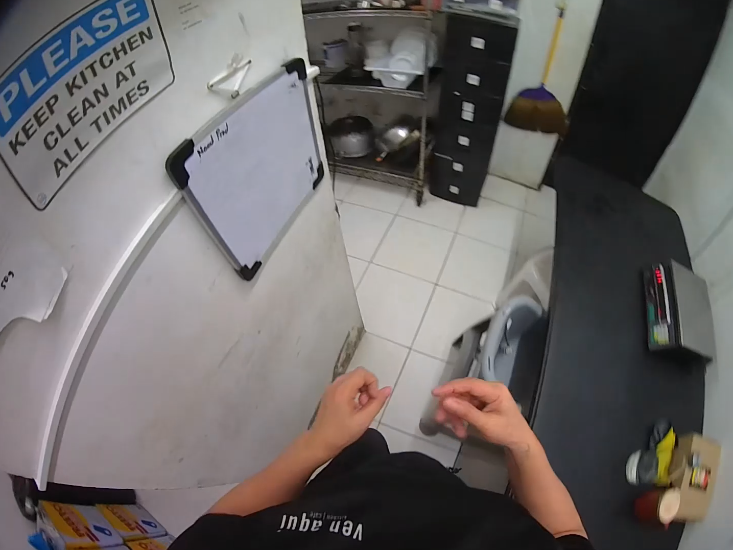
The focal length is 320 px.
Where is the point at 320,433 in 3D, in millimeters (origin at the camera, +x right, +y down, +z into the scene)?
(-61, 194, 352)

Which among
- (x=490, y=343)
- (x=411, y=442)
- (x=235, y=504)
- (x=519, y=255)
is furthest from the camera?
(x=519, y=255)

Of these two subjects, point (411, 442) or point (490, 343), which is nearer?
point (490, 343)

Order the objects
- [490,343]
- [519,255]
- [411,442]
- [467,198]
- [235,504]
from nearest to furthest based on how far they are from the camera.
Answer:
1. [235,504]
2. [490,343]
3. [411,442]
4. [519,255]
5. [467,198]

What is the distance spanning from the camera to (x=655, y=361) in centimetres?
61.9

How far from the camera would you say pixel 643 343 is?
674mm

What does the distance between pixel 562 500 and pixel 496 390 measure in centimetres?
20.8

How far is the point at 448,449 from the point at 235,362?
110.1 centimetres

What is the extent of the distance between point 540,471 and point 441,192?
6.529ft

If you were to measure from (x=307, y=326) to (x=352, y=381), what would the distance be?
2.065 feet

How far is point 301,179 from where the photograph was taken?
628mm

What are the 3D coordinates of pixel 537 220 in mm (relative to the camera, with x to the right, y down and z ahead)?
(1221, -413, 2001)

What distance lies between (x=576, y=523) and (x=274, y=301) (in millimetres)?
738

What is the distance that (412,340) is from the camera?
1602mm

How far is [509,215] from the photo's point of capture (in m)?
2.003

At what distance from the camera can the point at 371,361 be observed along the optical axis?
5.137 ft

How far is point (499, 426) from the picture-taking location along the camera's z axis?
0.298 meters

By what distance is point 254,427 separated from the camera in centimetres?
79.7

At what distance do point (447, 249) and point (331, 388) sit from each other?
1629 mm

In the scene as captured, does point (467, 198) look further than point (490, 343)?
Yes

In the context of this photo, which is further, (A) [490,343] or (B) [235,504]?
(A) [490,343]

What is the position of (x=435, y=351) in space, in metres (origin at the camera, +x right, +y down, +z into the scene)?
(0.353, 0.395, 1.556)

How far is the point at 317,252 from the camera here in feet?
2.817
